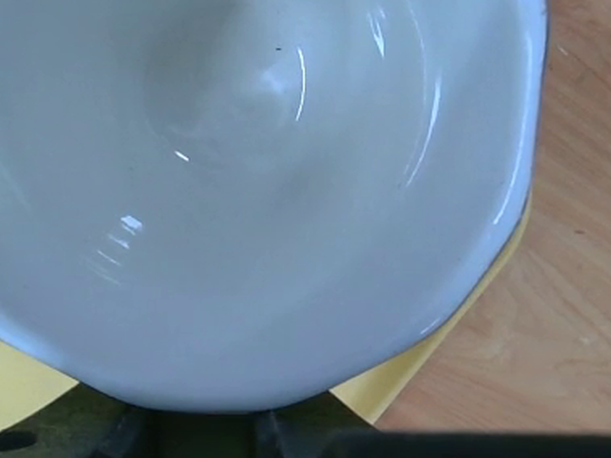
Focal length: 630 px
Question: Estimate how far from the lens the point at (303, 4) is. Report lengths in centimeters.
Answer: approximately 11.0 centimeters

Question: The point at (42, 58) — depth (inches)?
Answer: approximately 3.7 inches

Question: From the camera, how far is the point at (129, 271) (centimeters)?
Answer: approximately 9.4 centimeters

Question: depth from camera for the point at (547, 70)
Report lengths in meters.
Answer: approximately 0.191 meters

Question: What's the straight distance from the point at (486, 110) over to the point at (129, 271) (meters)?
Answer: approximately 0.057 meters

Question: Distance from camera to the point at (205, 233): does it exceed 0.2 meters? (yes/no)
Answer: no

